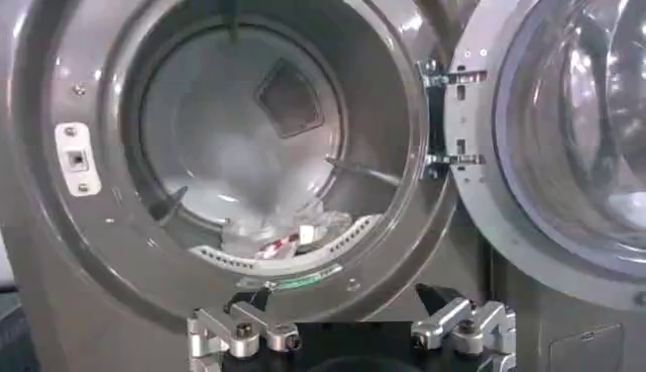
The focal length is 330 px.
Find the depth of the point at (290, 57). Answer in m. Answer: 0.252 m
What distance is there between the point at (254, 122) and the point at (223, 79)? Answer in m. Answer: 0.039 m
From where this photo was taken, how far away is the point at (238, 113)? Answer in m. Answer: 0.259 m
